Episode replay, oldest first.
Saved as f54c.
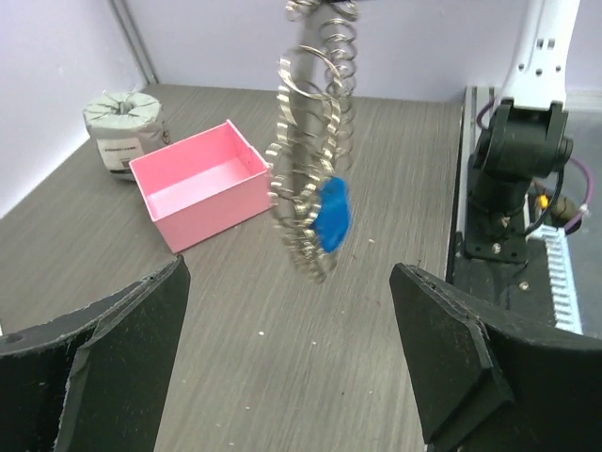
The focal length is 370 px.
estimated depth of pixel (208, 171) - 61.8 centimetres
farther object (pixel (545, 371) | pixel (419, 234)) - pixel (419, 234)
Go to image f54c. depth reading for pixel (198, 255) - 50.7 centimetres
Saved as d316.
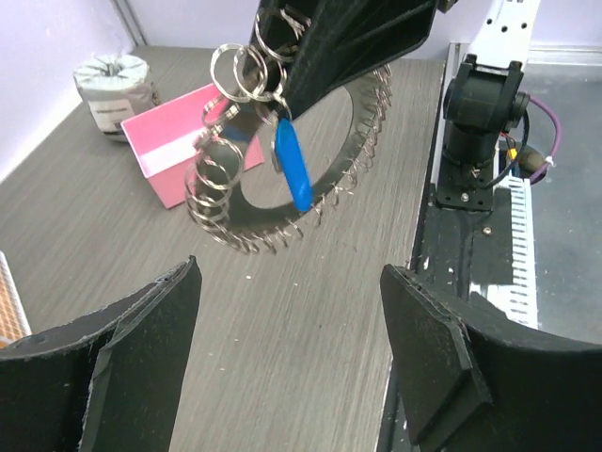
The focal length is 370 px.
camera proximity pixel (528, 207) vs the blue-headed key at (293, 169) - the blue-headed key at (293, 169)
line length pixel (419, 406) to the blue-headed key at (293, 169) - 11.1 centimetres
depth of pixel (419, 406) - 10.9 centimetres
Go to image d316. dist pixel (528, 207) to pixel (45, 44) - 87.8 centimetres
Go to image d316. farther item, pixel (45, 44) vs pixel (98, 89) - pixel (45, 44)
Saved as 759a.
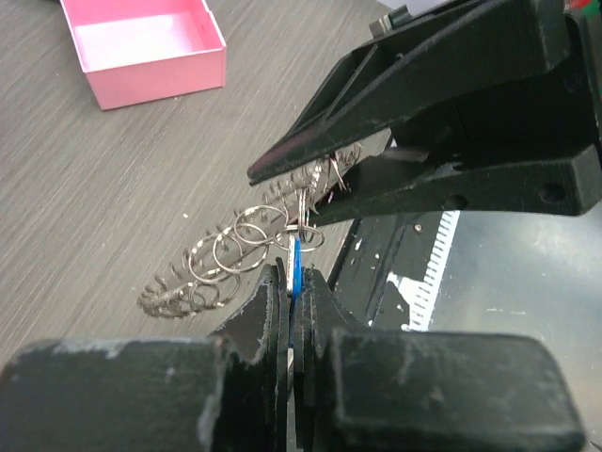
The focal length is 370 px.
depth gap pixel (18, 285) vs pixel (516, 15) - 29.1 centimetres
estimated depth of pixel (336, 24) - 61.3 centimetres
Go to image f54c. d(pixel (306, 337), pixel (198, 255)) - 19.4 centimetres
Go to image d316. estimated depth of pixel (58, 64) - 73.0 centimetres
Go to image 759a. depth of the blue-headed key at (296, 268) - 12.0 centimetres
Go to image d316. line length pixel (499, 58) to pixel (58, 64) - 78.9 centimetres
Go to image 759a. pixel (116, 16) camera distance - 51.2 centimetres
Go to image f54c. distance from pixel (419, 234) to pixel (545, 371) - 44.1 centimetres
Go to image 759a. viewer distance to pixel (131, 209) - 43.7 centimetres
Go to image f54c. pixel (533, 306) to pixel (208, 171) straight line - 49.8 centimetres
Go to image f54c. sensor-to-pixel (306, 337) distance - 41.1 centimetres
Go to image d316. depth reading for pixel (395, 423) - 35.3 centimetres
